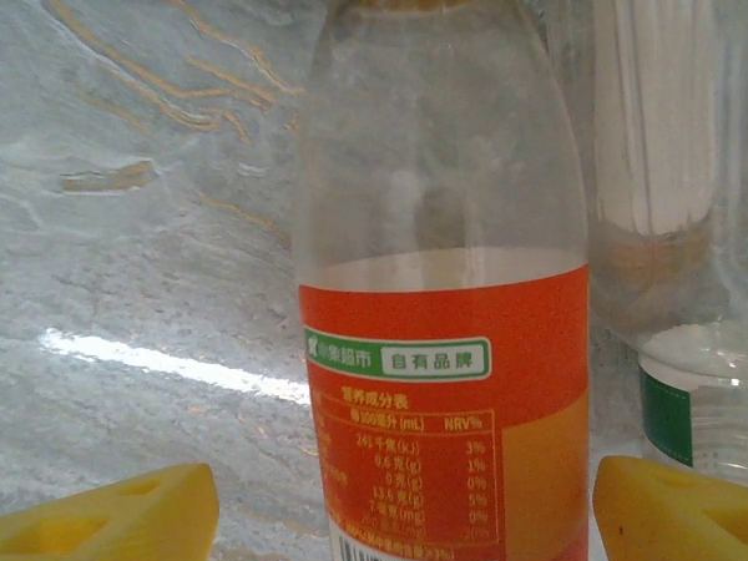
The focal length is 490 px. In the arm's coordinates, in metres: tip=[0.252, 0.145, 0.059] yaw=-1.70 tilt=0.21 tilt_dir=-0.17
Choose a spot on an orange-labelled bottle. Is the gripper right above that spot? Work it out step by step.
Orange-labelled bottle: pixel (443, 412)
Going straight down, the gripper lands at: (406, 484)
Gap right in the image ≈ 0.005 m
Gap up in the image ≈ 0.022 m
Image right, in the arm's axes = (cos(yaw), sin(yaw)) = (cos(-1.70), sin(-1.70)) = (-0.129, -0.992)
Image up, in the arm's axes = (-sin(yaw), cos(yaw)) = (0.992, -0.129)
Move = gap right · image right + gap up · image up = 0.005 · (-0.129, -0.992) + 0.022 · (0.992, -0.129) = (0.021, -0.008) m
Target = tip + move = (0.252, 0.145) + (0.021, -0.008) = (0.273, 0.137) m
Length of the move = √(0.021² + (-0.008)²) = 0.022 m
Lined up (within 0.02 m)? 0.022 ≥ 0.02, so no
